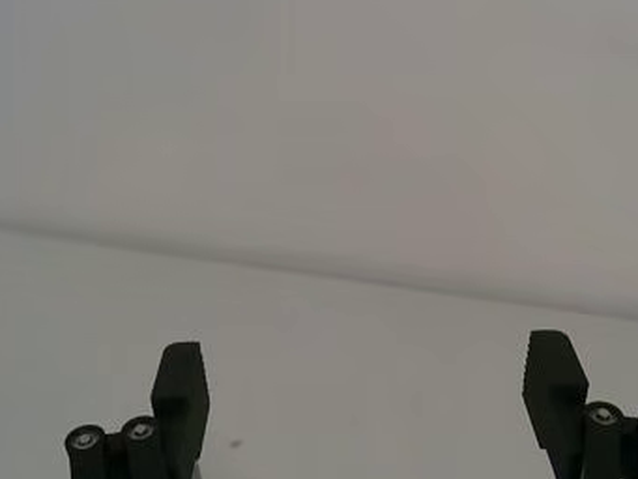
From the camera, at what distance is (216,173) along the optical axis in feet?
1.559

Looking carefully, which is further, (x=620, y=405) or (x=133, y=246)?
(x=133, y=246)

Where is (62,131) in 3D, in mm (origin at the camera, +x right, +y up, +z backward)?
(-166, 69, -486)

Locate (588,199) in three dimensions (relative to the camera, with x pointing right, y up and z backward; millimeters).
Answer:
(159, 24, -432)

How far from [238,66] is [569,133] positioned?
0.194 meters

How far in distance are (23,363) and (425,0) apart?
0.292 metres

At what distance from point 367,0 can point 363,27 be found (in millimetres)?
14

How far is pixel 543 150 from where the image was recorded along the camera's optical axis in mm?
423

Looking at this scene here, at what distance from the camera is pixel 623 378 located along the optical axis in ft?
1.327

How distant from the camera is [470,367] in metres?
0.408

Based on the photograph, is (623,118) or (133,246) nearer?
(623,118)

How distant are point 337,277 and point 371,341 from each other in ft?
0.226

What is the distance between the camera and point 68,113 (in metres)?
0.478

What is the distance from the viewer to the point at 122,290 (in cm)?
46.2

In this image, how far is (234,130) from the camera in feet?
1.500

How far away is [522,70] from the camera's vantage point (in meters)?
0.404

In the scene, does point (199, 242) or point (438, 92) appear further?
point (199, 242)

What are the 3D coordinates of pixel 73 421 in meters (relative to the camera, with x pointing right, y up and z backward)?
(-0.122, -0.091, -0.364)

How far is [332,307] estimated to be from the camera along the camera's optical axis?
0.455 meters

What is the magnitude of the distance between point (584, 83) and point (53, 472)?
0.336 meters

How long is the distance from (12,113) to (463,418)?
0.343m
